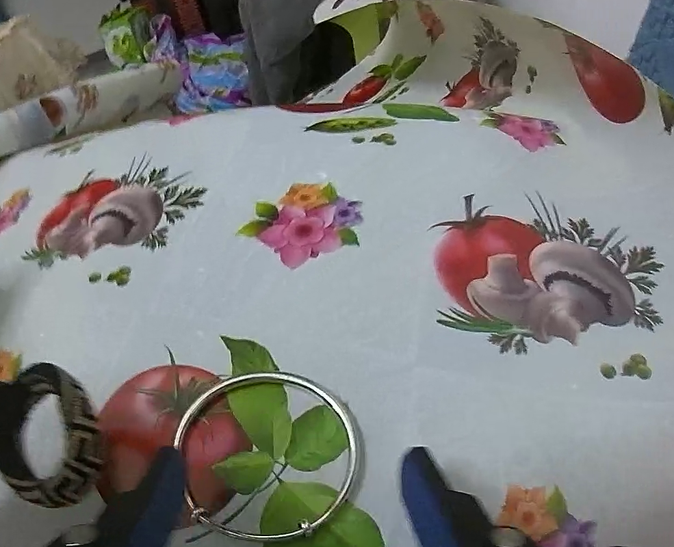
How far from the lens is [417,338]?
16.4cm

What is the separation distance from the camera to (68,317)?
178 millimetres

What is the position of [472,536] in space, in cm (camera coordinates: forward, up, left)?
(7.1, -5.2, -3.0)

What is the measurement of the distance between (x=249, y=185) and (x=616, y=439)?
0.704ft

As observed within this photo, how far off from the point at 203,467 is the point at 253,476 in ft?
0.062

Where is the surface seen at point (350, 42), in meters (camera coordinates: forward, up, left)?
(0.617, 0.382, -0.031)

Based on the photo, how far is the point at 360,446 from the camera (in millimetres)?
138

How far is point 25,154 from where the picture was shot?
1.070 ft

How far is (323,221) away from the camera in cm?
20.5

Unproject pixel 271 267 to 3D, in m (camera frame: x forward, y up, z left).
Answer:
(0.190, 0.003, 0.029)

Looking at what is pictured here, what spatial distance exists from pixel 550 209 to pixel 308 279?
13.6 cm

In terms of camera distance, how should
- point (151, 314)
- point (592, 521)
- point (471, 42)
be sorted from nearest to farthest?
1. point (592, 521)
2. point (151, 314)
3. point (471, 42)

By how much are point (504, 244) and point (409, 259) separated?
49 millimetres

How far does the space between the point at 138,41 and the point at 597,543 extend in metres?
1.489

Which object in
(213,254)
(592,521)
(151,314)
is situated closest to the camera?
(592,521)

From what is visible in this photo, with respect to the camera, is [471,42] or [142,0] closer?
[471,42]

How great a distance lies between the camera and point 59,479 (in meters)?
0.096

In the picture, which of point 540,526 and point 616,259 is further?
point 616,259

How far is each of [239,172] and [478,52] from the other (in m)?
0.273

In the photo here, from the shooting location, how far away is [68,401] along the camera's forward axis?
0.108 meters

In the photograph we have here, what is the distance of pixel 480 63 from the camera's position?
0.351 m

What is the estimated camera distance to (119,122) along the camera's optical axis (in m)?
0.527
